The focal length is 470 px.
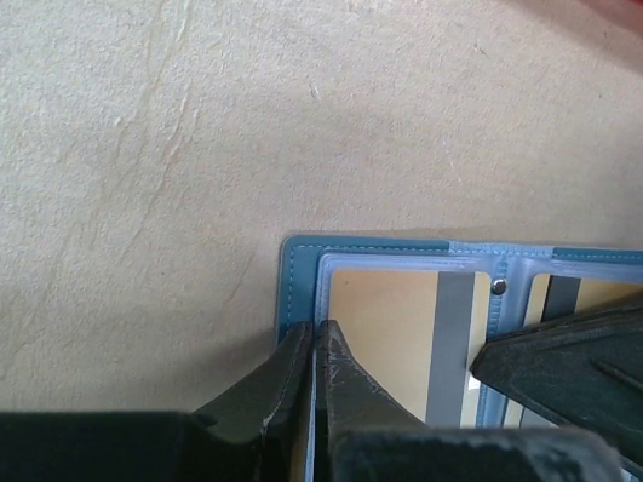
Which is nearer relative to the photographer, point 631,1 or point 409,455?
point 409,455

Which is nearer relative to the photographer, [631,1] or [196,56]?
[196,56]

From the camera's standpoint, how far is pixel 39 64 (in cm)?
11.6

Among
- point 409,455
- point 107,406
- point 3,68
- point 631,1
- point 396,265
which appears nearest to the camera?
point 409,455

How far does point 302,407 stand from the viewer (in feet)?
0.314

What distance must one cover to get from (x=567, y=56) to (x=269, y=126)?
0.392ft

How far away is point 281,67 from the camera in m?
0.137

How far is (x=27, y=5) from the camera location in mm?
113

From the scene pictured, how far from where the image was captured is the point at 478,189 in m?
0.171

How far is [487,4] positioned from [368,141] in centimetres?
6.3

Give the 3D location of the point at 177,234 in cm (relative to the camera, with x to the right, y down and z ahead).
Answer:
(-4.1, -0.2, 13.5)

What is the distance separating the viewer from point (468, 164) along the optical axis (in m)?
0.167

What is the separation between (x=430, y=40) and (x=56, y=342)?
143 millimetres

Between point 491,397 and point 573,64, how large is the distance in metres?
0.132

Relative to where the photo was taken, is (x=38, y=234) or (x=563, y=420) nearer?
(x=38, y=234)

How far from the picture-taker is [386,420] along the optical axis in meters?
0.033

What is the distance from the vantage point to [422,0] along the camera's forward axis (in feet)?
0.488

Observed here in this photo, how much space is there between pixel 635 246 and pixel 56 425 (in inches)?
9.52

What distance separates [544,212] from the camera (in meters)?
0.185

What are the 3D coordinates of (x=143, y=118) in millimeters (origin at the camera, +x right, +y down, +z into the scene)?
(-47, -32, 126)

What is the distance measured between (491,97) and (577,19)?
48 mm

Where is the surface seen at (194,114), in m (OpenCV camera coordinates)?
(-0.035, -0.034, 0.131)

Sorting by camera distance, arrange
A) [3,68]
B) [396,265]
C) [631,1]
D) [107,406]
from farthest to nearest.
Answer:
[631,1]
[396,265]
[107,406]
[3,68]
